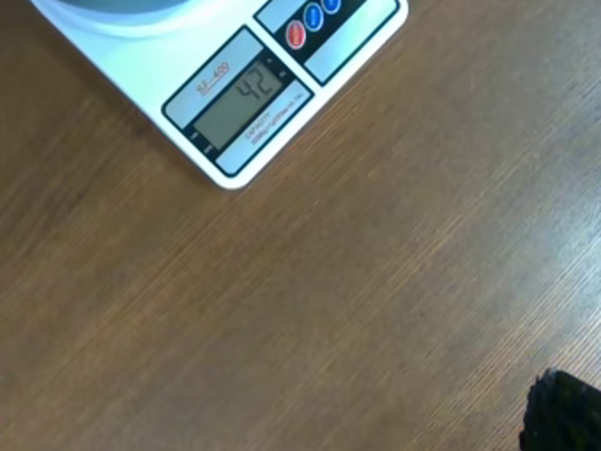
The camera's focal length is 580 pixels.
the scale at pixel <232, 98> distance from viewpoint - 31 cm
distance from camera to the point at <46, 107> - 32 cm
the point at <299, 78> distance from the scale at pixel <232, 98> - 4 cm
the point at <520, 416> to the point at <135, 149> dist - 27 cm
